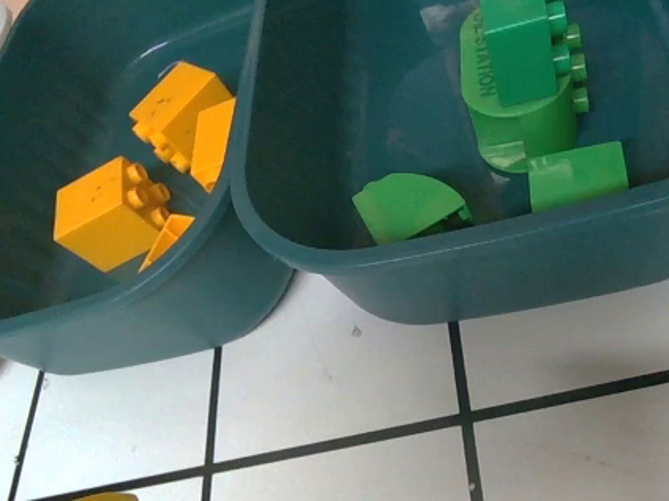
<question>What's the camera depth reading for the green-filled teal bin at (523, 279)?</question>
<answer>about 17.3 cm</answer>
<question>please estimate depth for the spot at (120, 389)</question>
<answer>about 27.3 cm</answer>
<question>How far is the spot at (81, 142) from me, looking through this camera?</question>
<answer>about 36.7 cm</answer>
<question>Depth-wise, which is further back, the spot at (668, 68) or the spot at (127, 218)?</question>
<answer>the spot at (127, 218)</answer>
